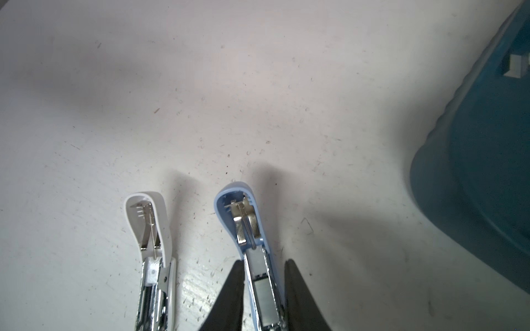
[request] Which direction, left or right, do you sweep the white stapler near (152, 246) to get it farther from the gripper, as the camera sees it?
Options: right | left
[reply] left
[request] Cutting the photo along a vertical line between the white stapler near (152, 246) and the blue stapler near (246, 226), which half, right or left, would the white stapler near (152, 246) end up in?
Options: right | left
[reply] left
